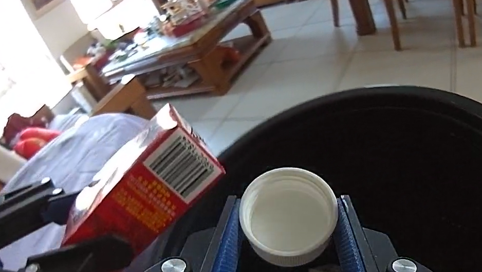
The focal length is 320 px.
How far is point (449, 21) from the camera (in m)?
1.735
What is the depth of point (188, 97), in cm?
234.6
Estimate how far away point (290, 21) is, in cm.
276.1
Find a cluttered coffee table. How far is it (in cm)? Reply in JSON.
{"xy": [190, 45], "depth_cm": 190.7}
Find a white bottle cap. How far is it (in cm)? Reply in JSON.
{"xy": [288, 221], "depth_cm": 11.4}
